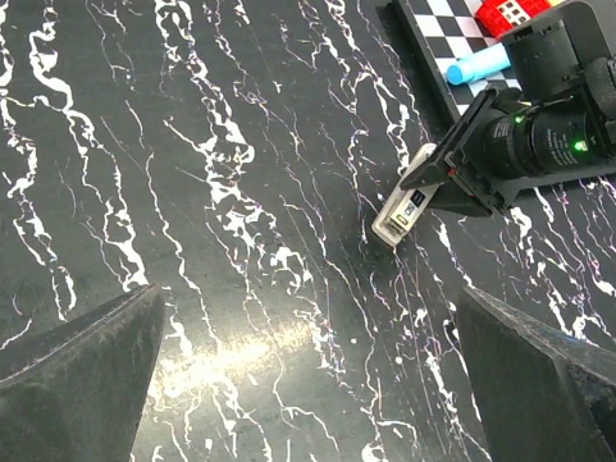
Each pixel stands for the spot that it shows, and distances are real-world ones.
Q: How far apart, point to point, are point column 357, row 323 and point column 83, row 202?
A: Just about 26.4 cm.
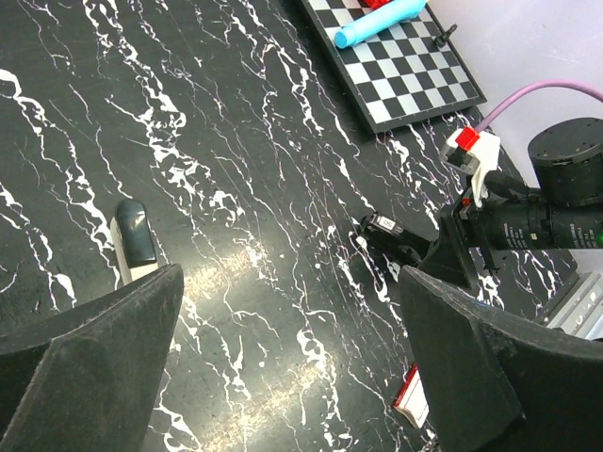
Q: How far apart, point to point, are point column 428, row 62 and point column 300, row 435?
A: Just about 64.2 cm.
